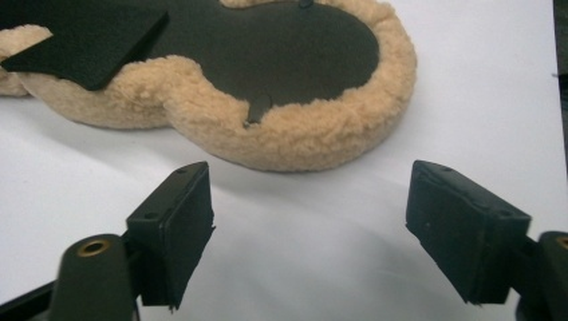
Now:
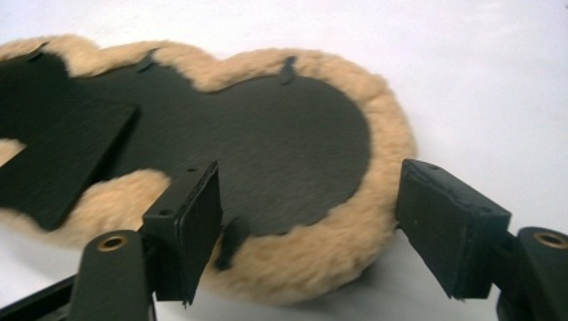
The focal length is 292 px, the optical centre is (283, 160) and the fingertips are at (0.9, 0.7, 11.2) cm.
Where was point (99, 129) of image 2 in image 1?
[130, 25]
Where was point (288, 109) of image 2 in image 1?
[305, 26]
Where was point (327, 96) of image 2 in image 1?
[342, 19]
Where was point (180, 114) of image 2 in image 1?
[207, 21]
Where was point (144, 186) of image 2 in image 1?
[178, 65]
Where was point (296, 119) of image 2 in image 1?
[312, 34]
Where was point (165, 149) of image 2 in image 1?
[194, 43]
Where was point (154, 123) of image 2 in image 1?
[183, 28]
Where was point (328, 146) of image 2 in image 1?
[340, 54]
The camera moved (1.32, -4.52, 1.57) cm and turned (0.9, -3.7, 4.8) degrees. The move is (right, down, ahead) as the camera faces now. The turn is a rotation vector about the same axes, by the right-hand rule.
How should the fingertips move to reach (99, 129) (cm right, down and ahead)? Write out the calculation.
In image 1: (130, 25)
Lens distortion: small
With the camera's turn undone = (130, 25) rotated by (-0.9, 3.7, -4.8) degrees = (144, 47)
Shift in y = 47 - 129 = -82 px
Pixels from centre = 47 - 160 = -113 px
Depth = (focal length × move down - pixels from centre × move ahead) / shift = (292 × (-4.52) - (-113) × 1.57) / (-82) = (-1319.84 - (-177.41)) / (-82) = -1142.43 / (-82) = 13.9 cm
Right of the camera = (x - centre x) × depth / focal length = (99 - 283) × 13.9 / 292 = -8.8 cm
Down from the camera = (y - centre y) × depth / focal length = (129 - 160) × 13.9 / 292 = -1.5 cm
Offset = (right, down, depth) - fingertips = (-8.8, -1.5, 13.9) - (0.9, 0.7, 11.2) = (-9.7, -2.2, 2.7) cm
Between the fingers? no
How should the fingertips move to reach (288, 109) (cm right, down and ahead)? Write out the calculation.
In image 1: (305, 26)
Lens distortion: small
With the camera's turn undone = (305, 26) rotated by (-0.9, 3.7, -4.8) degrees = (313, 29)
Shift in y = 29 - 109 = -80 px
Pixels from centre = 29 - 160 = -131 px
Depth = (focal length × move down - pixels from centre × move ahead) / shift = (292 × (-4.52) - (-131) × 1.57) / (-80) = (-1319.84 - (-205.67)) / (-80) = -1114.17 / (-80) = 13.9 cm
Right of the camera = (x - centre x) × depth / focal length = (288 - 283) × 13.9 / 292 = 0.2 cm
Down from the camera = (y - centre y) × depth / focal length = (109 - 160) × 13.9 / 292 = -2.4 cm
Offset = (right, down, depth) - fingertips = (0.2, -2.4, 13.9) - (0.9, 0.7, 11.2) = (-0.7, -3.1, 2.7) cm
Between the fingers? no
